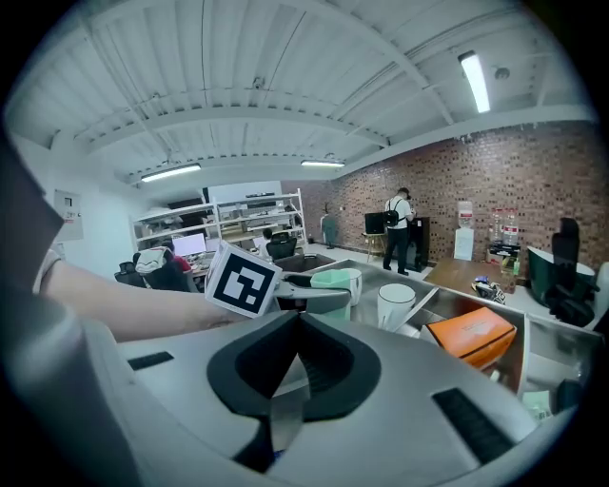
Operator: Between pixel (349, 242) and pixel (355, 191), which is at greater depth?
a: pixel (355, 191)
b: pixel (349, 242)
Robot: b
Operator: If I'm looking through this camera, how far away is pixel (218, 161)?
a: 32.0 ft
b: 16.8 ft
c: 8.9 ft
d: 4.7 ft
Robot: c
Operator: What depth would a depth sensor at the camera report for pixel (343, 159)?
a: 23.2 ft
b: 12.8 ft
Robot: b
